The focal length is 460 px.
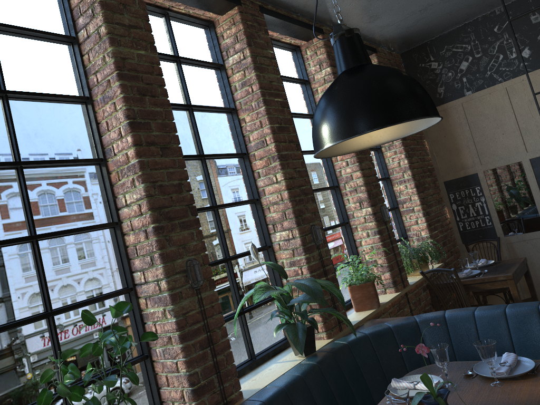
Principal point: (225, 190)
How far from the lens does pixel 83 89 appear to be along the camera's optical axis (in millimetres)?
2483

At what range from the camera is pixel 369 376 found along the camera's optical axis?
2821mm

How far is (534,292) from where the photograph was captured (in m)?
4.50

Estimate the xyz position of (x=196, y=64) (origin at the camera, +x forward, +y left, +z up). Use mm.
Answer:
(3253, 205, 882)

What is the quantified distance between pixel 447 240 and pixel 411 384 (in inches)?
133

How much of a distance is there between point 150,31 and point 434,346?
7.31ft

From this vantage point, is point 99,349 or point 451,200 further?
point 451,200

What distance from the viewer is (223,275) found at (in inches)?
114

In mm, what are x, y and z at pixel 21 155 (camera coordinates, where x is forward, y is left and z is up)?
(2143, 941, 160)

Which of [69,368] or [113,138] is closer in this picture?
[69,368]

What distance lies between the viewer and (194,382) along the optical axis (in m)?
2.16

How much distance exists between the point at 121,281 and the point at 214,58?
1845 mm

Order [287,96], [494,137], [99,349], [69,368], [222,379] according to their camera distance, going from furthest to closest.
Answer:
[494,137] > [287,96] > [222,379] > [69,368] > [99,349]

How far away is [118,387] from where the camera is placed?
2.19 m

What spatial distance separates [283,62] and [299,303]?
2.26 metres

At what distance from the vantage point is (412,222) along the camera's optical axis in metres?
5.04

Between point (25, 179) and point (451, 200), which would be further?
point (451, 200)

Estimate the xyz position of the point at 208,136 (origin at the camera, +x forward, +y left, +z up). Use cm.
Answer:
(314, 12, 36)

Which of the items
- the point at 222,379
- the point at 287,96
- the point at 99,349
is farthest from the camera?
the point at 287,96

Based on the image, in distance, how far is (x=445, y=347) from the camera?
7.52ft

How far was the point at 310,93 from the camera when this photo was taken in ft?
14.2

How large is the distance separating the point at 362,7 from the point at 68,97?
2944 millimetres

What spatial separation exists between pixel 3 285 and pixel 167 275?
705 millimetres
